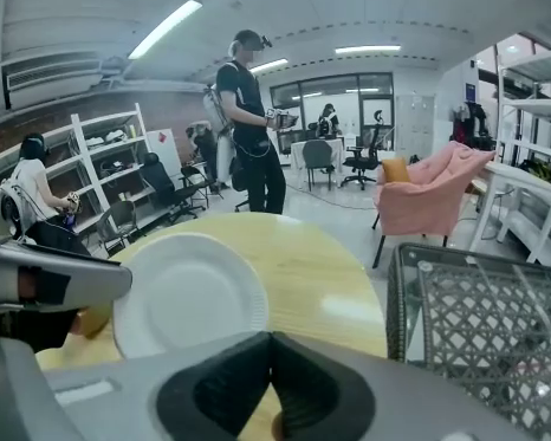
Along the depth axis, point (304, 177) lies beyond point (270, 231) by 9.5ft.
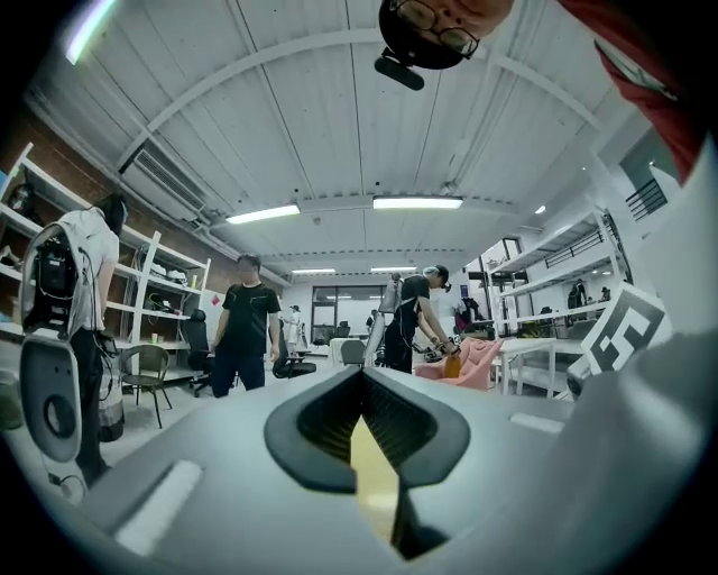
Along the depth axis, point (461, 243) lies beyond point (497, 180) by 6.4ft.
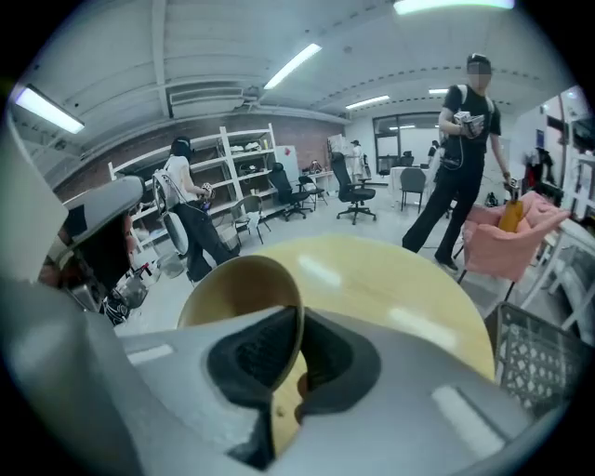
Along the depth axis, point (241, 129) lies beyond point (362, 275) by 7.6ft.
